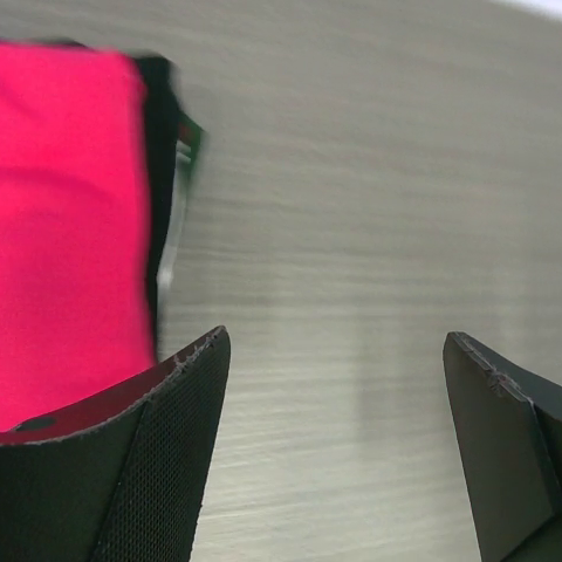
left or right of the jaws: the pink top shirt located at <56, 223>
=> left
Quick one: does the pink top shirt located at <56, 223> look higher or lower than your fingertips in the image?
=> higher
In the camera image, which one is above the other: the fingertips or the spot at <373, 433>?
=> the fingertips
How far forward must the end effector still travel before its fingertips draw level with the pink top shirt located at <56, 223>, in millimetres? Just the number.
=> 102
